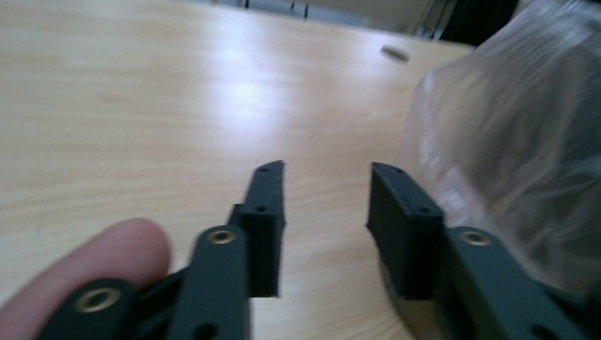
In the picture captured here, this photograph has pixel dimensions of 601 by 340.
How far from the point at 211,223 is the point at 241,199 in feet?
0.095

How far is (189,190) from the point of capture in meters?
0.213

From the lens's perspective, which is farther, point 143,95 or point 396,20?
point 396,20

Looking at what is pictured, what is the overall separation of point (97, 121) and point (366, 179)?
0.720ft

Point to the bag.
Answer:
(512, 135)

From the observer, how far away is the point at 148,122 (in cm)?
24.6

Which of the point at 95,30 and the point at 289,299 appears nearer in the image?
the point at 289,299

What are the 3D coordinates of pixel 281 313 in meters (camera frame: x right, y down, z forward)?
(-0.011, 0.081, 0.172)

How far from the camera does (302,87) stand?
13.73 inches

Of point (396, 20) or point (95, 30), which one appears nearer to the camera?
point (95, 30)

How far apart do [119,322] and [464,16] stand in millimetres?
1552

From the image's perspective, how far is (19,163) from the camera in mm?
191

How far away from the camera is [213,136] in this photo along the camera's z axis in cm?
25.5

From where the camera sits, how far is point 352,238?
221 mm

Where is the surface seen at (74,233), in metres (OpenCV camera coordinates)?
(-0.128, 0.035, 0.172)

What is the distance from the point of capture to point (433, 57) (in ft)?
1.742

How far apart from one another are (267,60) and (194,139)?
17.0 cm

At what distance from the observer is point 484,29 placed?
1.215 m
